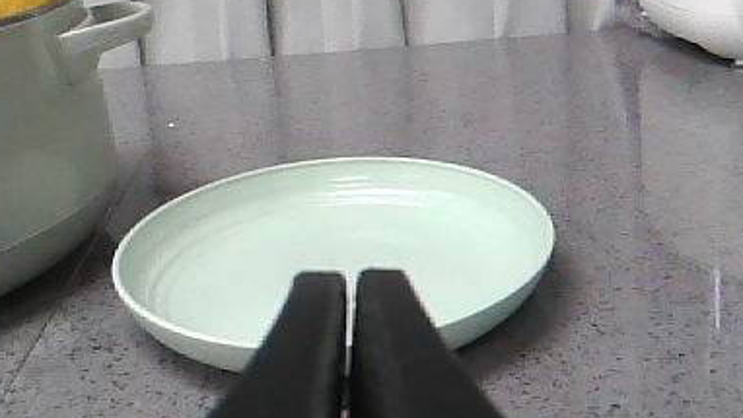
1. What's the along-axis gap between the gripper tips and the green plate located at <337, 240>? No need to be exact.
roughly 0.32 metres
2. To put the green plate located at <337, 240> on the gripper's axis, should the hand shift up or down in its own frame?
down
